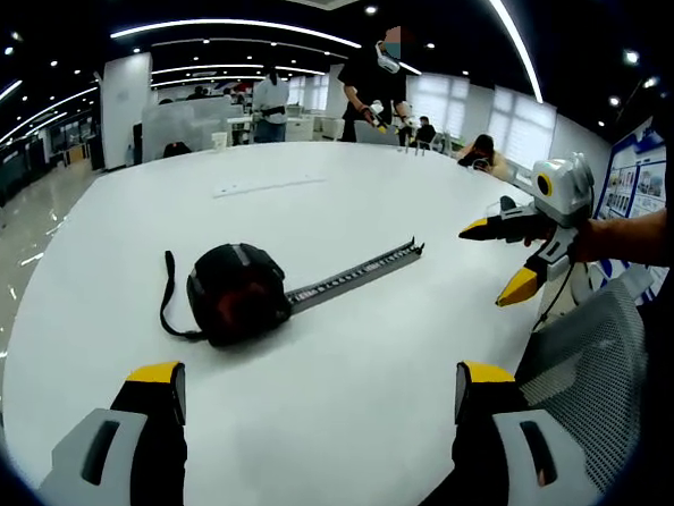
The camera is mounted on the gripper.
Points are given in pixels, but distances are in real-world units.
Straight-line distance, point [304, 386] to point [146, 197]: 57.6 centimeters.
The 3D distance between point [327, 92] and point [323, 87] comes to 17.9 centimeters.
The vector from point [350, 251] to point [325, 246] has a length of 3.8 centimeters.
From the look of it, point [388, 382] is 19.3 centimeters from the camera.
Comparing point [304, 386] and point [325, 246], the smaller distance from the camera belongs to point [304, 386].
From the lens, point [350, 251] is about 36.3 centimeters away.
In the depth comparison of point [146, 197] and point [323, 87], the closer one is point [146, 197].
